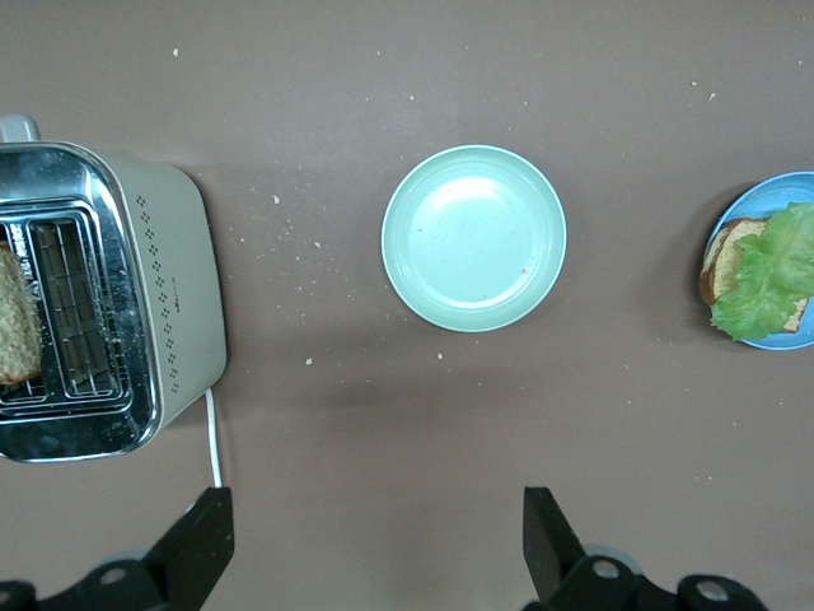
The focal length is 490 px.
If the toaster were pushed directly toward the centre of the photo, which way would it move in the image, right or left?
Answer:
right
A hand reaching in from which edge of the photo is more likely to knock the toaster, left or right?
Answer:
left
